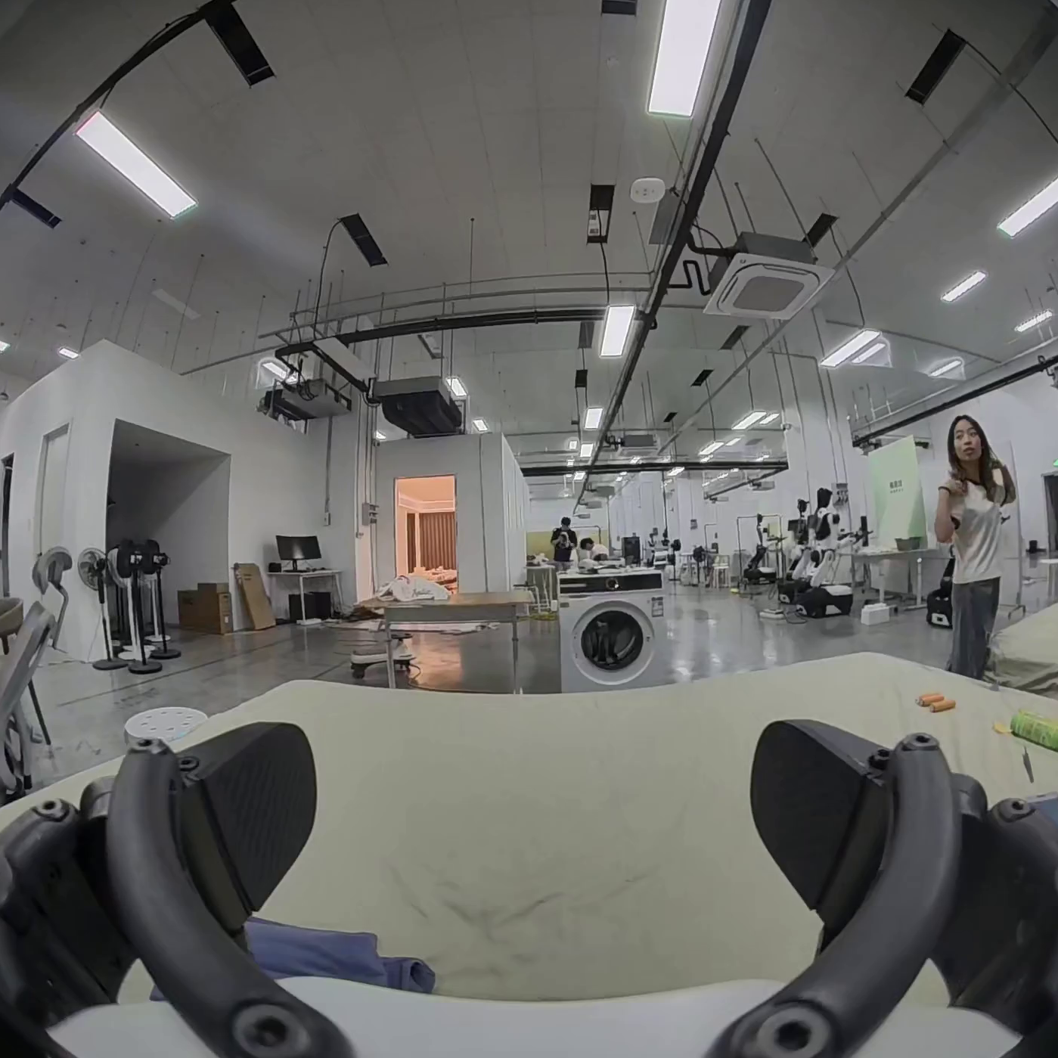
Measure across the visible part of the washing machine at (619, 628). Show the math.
Physical size ≈ 58.5 cm
Edge pixels: (559, 630), (662, 628)
Size in the image = √((662 - 559)² + (630 - 628)²) = 103 px
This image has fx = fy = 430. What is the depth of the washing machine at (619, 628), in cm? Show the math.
Depth = focal length · physical size / size in the image = 430 · 58.5 / 103 = 244.2 cm
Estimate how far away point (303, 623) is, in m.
5.446
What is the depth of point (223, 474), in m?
4.746
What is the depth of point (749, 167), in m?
3.600
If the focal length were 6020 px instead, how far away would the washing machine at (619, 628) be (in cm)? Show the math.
Depth = focal length · physical size / size in the image = 6020 · 58.5 / 103 = 3419.1 cm
